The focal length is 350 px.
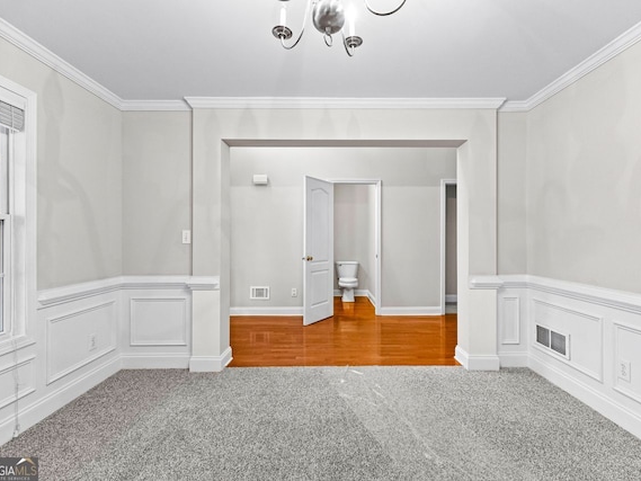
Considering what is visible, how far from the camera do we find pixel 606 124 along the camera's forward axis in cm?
238

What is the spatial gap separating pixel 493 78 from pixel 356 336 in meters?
3.08

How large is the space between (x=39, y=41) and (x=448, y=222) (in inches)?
231

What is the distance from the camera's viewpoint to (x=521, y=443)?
2065mm

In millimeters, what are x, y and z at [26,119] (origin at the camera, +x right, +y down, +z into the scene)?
(-1914, -786, 2333)

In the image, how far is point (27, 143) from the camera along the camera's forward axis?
91.8 inches

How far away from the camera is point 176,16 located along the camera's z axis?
6.75 feet

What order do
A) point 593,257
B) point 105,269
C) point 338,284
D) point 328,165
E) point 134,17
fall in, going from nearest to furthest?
point 134,17 → point 593,257 → point 105,269 → point 328,165 → point 338,284

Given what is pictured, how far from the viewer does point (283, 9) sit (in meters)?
1.36

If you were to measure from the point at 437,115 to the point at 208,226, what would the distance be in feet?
7.76

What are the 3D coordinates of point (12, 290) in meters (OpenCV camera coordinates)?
(-1.96, 0.32, 2.29)

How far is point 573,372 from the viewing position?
8.84 feet

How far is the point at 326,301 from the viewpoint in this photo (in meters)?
5.30

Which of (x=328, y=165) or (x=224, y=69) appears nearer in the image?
(x=224, y=69)

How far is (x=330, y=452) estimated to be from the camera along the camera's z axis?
201 centimetres

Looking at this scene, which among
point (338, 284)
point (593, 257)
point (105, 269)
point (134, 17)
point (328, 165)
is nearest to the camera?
point (134, 17)

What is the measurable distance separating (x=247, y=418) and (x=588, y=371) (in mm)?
2480

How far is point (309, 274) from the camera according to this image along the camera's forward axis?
495 cm

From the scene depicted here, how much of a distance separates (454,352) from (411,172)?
273 centimetres

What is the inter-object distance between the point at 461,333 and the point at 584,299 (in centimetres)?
114

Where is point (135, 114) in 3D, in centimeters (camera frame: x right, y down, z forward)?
(-172, -118, 332)

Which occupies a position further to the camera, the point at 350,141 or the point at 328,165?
the point at 328,165
